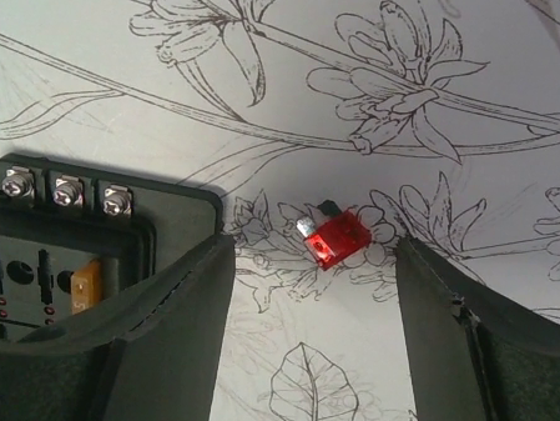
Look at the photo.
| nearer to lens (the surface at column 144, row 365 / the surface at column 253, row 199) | the surface at column 144, row 365 |
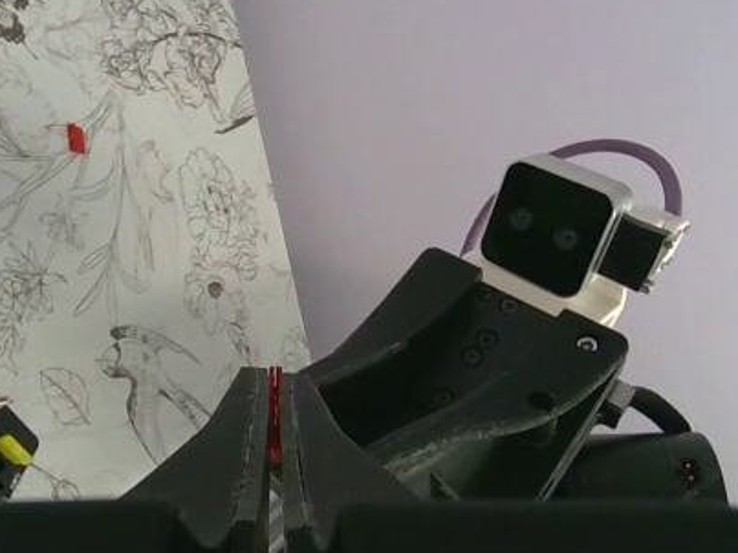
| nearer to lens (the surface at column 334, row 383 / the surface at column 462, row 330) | the surface at column 334, row 383 |
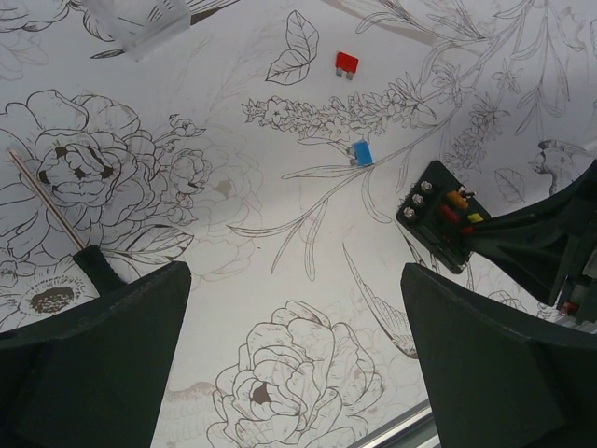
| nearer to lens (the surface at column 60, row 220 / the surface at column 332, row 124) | the surface at column 60, row 220 |
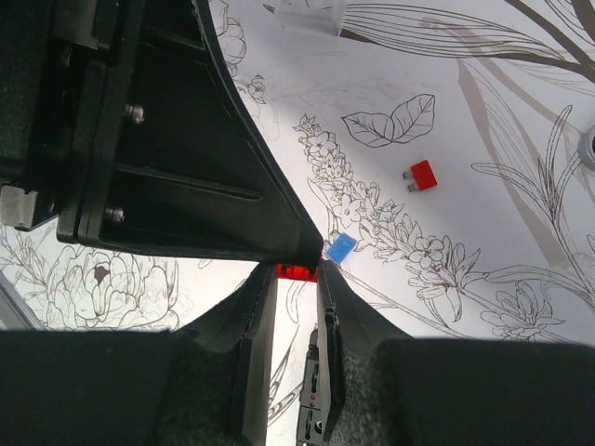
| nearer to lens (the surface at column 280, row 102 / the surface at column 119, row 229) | the surface at column 119, row 229 |
